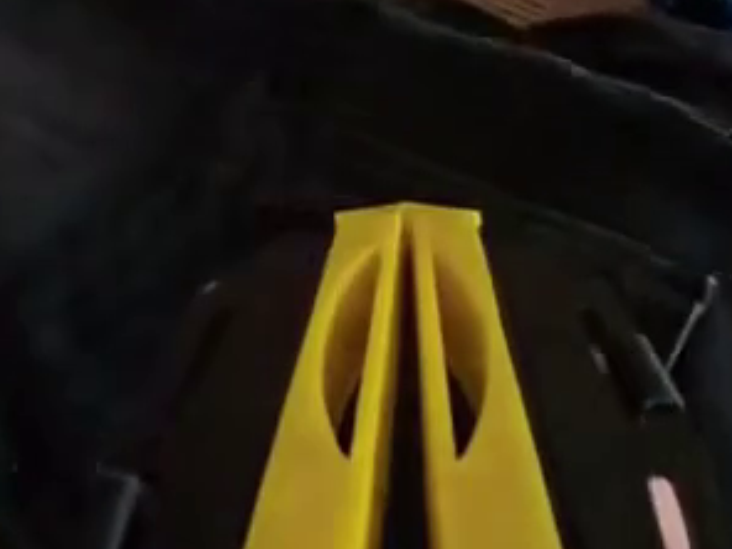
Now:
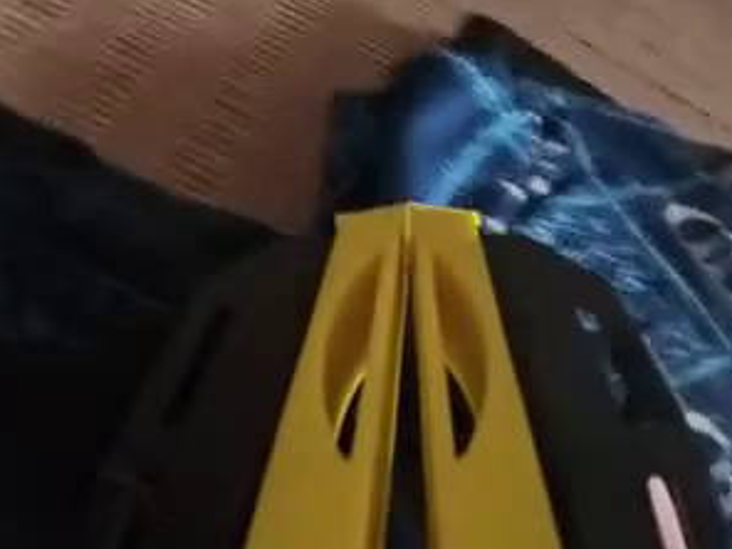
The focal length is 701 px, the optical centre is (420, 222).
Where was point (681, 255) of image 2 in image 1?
out of view
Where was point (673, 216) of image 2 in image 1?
out of view
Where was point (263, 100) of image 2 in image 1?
out of view
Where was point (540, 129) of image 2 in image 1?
out of view
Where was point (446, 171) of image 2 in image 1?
out of view
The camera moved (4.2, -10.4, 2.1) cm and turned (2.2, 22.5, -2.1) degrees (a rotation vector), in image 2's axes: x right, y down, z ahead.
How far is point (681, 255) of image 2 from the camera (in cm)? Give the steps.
Same point in image 1: out of view, so can't triangulate
Depth ≈ 50.6 cm
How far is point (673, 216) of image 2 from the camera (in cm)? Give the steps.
Same point in image 1: out of view, so can't triangulate
Depth ≈ 54.3 cm
